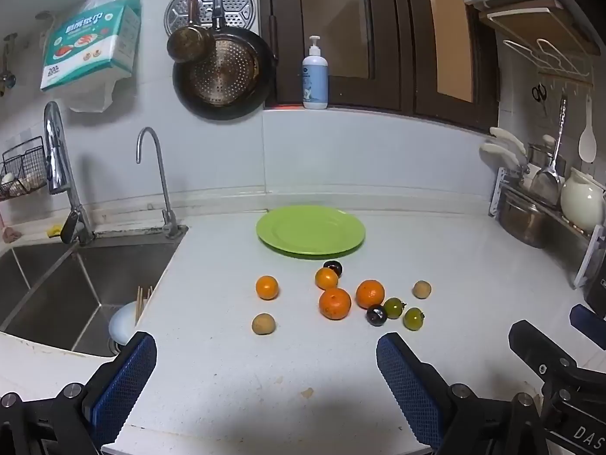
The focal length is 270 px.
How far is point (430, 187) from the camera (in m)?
0.621
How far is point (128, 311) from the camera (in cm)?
54.9
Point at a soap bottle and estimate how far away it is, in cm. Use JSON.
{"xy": [314, 70], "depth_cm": 48.8}
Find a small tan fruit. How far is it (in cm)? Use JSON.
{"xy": [263, 323], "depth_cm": 31.4}
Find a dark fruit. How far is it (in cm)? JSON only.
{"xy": [377, 317], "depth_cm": 31.2}
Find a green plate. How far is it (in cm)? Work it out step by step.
Location: (302, 229)
Edges: (256, 230), (364, 230)
Size in the image = 364 - 256 = 108 px
Actual size ~ 21.8 cm
Distance = focal length * actual size / size in the image = 270 * 21.8 / 108 = 54.5 cm
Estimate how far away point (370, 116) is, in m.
0.536
